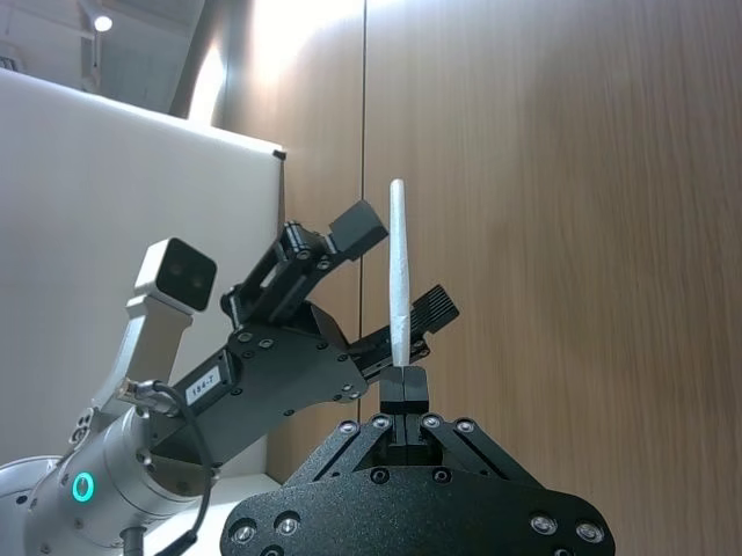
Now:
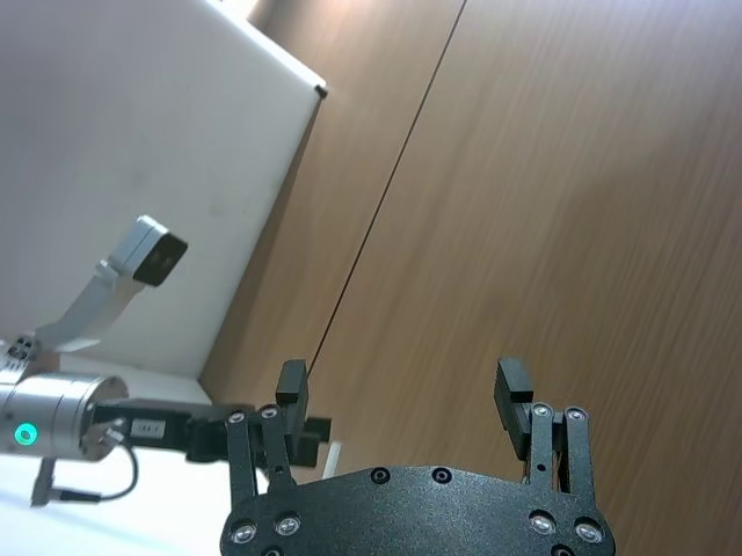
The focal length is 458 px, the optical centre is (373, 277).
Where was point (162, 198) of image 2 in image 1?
hidden
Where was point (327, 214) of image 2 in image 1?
hidden
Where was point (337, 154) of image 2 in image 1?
[313, 194]
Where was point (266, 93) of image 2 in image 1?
[230, 174]
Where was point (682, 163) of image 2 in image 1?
out of view
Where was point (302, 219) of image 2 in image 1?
hidden
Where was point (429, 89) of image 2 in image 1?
[364, 91]
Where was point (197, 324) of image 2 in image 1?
hidden
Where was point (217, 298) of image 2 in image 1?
hidden
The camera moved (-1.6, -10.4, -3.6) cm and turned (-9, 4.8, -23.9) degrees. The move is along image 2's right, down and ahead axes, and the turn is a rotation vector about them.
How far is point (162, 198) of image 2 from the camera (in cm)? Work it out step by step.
In image 1: hidden, so can't triangulate
Depth by eye: about 85.5 cm
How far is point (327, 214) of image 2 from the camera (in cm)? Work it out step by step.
In image 1: hidden, so can't triangulate
Depth by eye: about 80.9 cm
